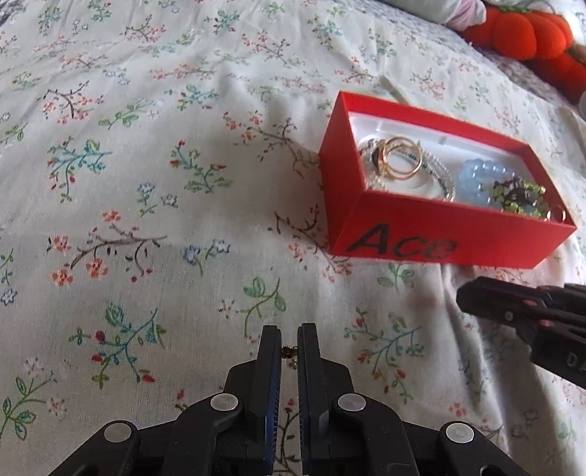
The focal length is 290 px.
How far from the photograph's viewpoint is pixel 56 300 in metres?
0.131

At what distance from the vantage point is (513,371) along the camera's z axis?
0.567ft

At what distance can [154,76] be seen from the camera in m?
0.261

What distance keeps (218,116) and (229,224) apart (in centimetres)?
10.5

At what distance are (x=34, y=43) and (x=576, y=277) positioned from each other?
0.686 metres

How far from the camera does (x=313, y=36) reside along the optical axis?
1.253 feet

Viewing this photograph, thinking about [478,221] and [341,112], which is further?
[341,112]

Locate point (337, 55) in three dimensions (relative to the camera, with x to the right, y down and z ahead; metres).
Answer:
(0.056, -0.229, 0.384)

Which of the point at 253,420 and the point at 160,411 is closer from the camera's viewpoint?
the point at 253,420

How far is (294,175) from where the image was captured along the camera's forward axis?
0.224m

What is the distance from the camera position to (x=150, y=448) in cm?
6.3

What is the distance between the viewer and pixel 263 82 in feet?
0.994

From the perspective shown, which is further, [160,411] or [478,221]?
[478,221]

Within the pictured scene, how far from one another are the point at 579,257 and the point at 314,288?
292 mm

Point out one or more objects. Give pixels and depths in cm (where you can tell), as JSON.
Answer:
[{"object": "orange plush pumpkin", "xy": [530, 36], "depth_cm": 59.1}, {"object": "red box", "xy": [409, 248], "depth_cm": 19.9}, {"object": "small gold earring", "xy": [289, 351]}]

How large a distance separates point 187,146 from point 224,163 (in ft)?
0.097

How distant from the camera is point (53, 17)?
31.8 cm

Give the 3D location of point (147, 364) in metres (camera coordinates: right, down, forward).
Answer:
(-0.062, 0.054, 0.129)
